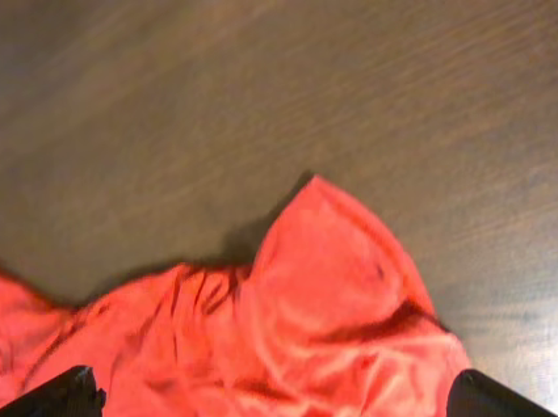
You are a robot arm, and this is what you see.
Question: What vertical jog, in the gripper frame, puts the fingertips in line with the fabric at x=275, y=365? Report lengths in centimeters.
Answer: 14.7cm down.

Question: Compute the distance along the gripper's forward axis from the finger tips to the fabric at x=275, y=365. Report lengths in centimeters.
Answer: 17.4cm forward.

